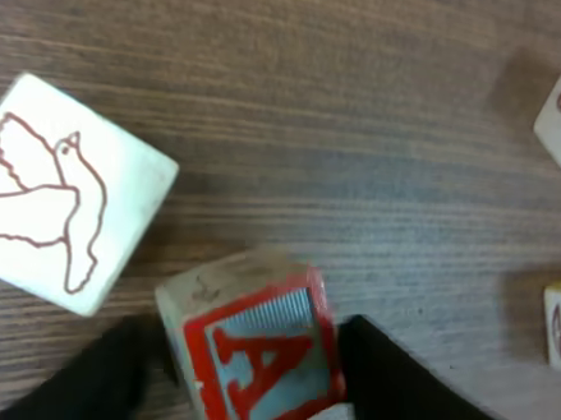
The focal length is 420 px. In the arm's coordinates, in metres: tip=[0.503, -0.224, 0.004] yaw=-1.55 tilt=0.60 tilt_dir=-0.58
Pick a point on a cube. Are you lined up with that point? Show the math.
Cube: at (258, 332)
Spot straight below the gripper: (241, 337)
Gap right in the image ~ -0.004 m
Gap up in the image ~ 0.007 m
Image right, in the arm's axes = (cos(yaw), sin(yaw)) = (cos(-1.55), sin(-1.55)) = (0.021, -1.000)
Image up, in the arm's axes = (-sin(yaw), cos(yaw)) = (1.000, 0.021)
Move = gap right * image right + gap up * image up = -0.004 * (0.021, -1.000) + 0.007 * (1.000, 0.021) = (0.007, 0.004) m
New position = tip + move = (0.503, -0.224) + (0.007, 0.004) = (0.510, -0.220) m
Length of the move = sqrt(0.007**2 + 0.004**2) = 0.008 m
Lined up (within 0.02 m)? 0.008 < 0.02, so yes
